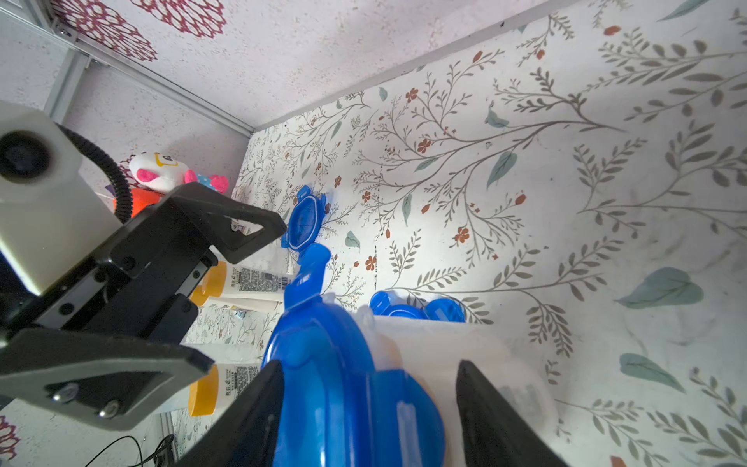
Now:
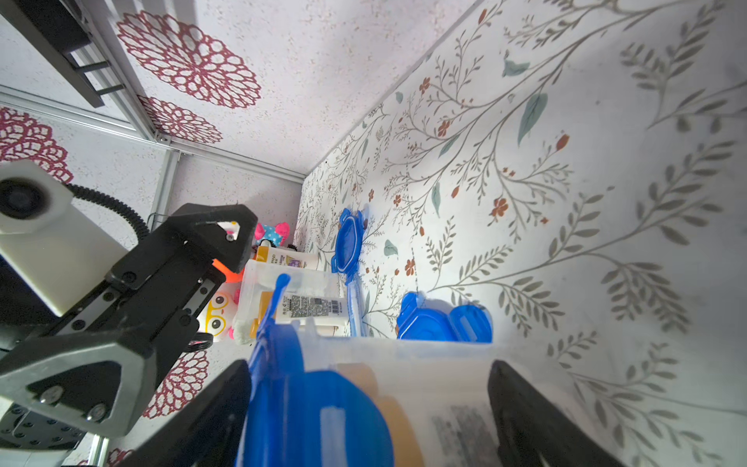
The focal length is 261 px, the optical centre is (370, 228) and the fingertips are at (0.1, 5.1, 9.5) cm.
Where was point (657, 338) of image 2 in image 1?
[552, 357]
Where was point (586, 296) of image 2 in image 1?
[513, 321]
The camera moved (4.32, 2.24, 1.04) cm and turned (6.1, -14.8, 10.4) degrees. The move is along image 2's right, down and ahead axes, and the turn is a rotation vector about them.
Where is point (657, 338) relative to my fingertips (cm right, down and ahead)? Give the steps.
In image 1: (552, 357)
Lens distortion: small
Without the rotation = (552, 357) rotated by (-6.1, 14.8, -10.4) degrees = (731, 382)
Parallax in x = 731 - 657 = 74 px
Pixels from centre = 731 - 370 = 361 px
Depth = (focal length × move right - pixels from centre × move ahead) / parallax = (261 × 4.32 - 361 × 1.04) / 74 = (1127.52 - 375.44) / 74 = 752.08 / 74 = 10.2 cm
Right of the camera ≈ 11.2 cm
Down from the camera ≈ 4.0 cm
Offset = (right, down, depth) - fingertips = (11.2, 4.0, 10.2) - (0.1, 5.1, 9.5) = (11.1, -1.1, 0.7) cm
Is that point where the fingertips would close? no
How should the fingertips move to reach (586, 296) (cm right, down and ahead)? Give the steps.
In image 1: (513, 321)
Lens distortion: small
Without the rotation = (513, 321) rotated by (-6.1, 14.8, -10.4) degrees = (651, 336)
Parallax in x = 651 - 586 = 65 px
Pixels from centre = 651 - 370 = 281 px
Depth = (focal length × move right - pixels from centre × move ahead) / parallax = (261 × 4.32 - 281 × 1.04) / 65 = (1127.52 - 292.24) / 65 = 835.28 / 65 = 12.9 cm
Right of the camera ≈ 10.7 cm
Down from the camera ≈ 3.1 cm
Offset = (right, down, depth) - fingertips = (10.7, 3.1, 12.9) - (0.1, 5.1, 9.5) = (10.6, -2.0, 3.4) cm
Is that point where the fingertips would close? no
